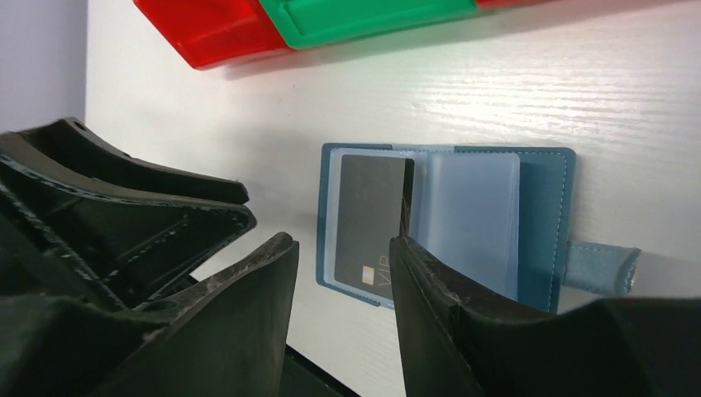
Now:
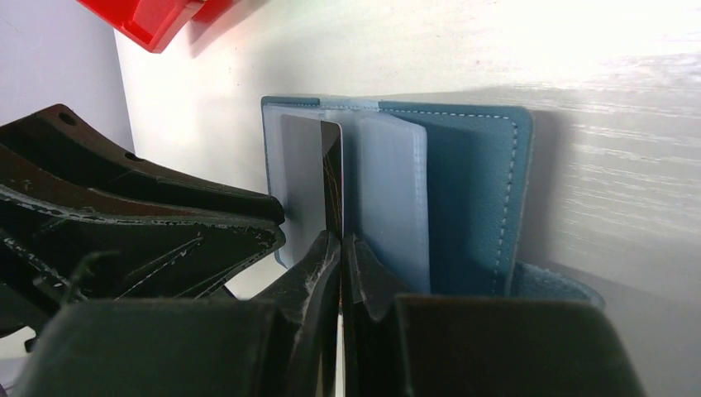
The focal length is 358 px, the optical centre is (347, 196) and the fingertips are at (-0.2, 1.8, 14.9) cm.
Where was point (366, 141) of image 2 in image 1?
[444, 171]
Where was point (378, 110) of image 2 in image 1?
[453, 152]
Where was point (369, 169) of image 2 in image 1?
[447, 192]
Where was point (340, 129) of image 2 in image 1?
[414, 164]
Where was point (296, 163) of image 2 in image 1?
[356, 190]
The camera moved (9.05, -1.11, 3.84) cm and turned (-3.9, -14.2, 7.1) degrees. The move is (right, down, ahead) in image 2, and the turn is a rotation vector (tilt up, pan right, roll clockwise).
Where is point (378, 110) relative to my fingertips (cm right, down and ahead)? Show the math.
Same point in image 1: (453, 152)
Lens distortion: small
With the camera's turn undone = (453, 152) rotated by (3.9, 14.2, -7.1) degrees = (552, 100)
Disparity in x = 552 - 378 = 174 px
Pixels from centre = 552 - 347 = 205 px
Depth = (focal length * move right - pixels from centre * move ahead) / disparity = (358 * 9.05 - 205 * 3.84) / 174 = (3239.9 - 787.2) / 174 = 2452.7 / 174 = 14.1 cm
Right of the camera = (x - centre x) * depth / focal length = (378 - 347) * 14.1 / 358 = 1.2 cm
Down from the camera = (y - centre y) * depth / focal length = (110 - 196) * 14.1 / 358 = -3.4 cm
From the fingertips = (right, down, depth) - fingertips = (1.2, -3.4, 14.1) - (-0.2, 1.8, 14.9) = (1.4, -5.2, -0.8) cm
Between the fingers? no
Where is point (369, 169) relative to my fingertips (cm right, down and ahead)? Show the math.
Same point in image 1: (447, 192)
Lens distortion: small
With the camera's turn undone = (447, 192) rotated by (3.9, 14.2, -7.1) degrees = (550, 146)
Disparity in x = 550 - 369 = 181 px
Pixels from centre = 550 - 347 = 203 px
Depth = (focal length * move right - pixels from centre * move ahead) / disparity = (358 * 9.05 - 203 * 3.84) / 181 = (3239.9 - 779.52) / 181 = 2460.38 / 181 = 13.6 cm
Right of the camera = (x - centre x) * depth / focal length = (369 - 347) * 13.6 / 358 = 0.8 cm
Down from the camera = (y - centre y) * depth / focal length = (169 - 196) * 13.6 / 358 = -1.0 cm
From the fingertips = (right, down, depth) - fingertips = (0.8, -1.0, 13.6) - (-0.2, 1.8, 14.9) = (1.0, -2.8, -1.3) cm
Between the fingers? no
